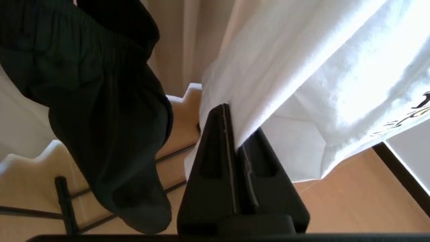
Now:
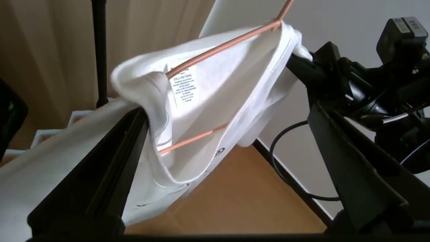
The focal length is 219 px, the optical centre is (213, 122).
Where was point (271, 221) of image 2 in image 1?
out of view
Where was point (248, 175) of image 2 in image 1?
[369, 186]
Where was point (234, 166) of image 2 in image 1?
[352, 171]
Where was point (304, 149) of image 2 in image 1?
out of view
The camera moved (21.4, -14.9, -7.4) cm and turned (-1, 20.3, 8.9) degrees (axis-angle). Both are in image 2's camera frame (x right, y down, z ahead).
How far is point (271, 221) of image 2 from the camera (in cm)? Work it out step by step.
In image 1: out of view, so can't triangulate
Estimated depth ≈ 149.2 cm
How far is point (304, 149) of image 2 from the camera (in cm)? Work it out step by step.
In image 1: out of view, so can't triangulate
Estimated depth ≈ 146.4 cm
